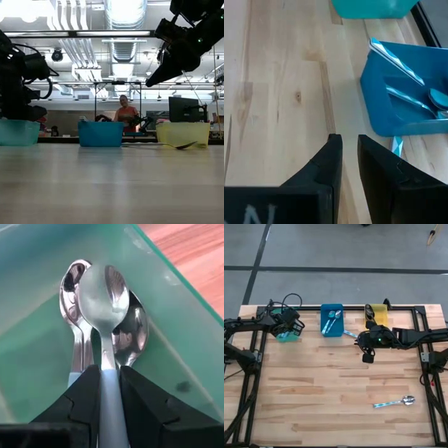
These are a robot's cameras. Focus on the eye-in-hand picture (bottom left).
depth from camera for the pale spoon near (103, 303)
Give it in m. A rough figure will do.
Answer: 0.11 meters
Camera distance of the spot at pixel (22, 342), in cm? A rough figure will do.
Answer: 16 centimeters
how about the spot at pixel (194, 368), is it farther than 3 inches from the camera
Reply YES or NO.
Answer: YES
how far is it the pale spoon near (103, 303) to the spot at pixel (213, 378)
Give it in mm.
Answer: 75 millimeters
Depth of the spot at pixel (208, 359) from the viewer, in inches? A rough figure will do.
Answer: 5 inches
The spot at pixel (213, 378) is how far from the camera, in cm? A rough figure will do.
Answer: 14 centimeters
